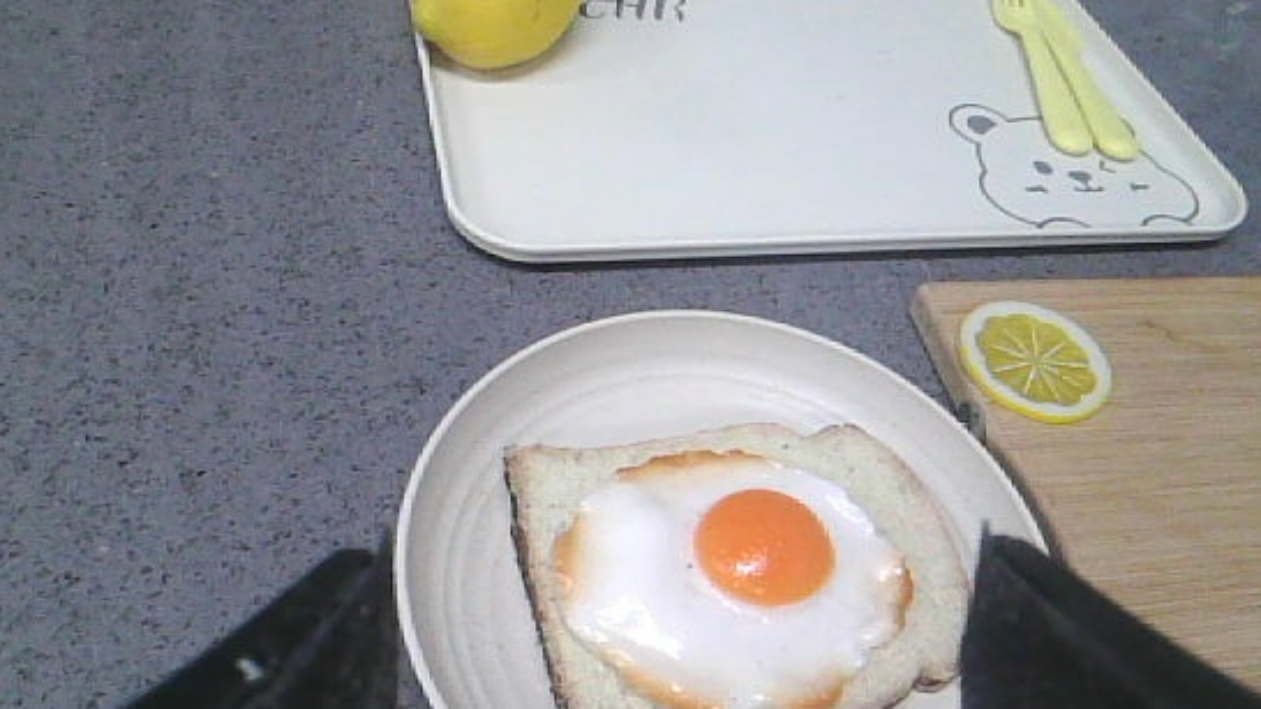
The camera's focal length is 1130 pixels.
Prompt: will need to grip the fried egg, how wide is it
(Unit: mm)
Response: 89 millimetres

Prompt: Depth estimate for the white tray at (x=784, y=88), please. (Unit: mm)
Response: 555 millimetres

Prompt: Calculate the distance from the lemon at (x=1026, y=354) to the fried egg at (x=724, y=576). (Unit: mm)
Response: 171 millimetres

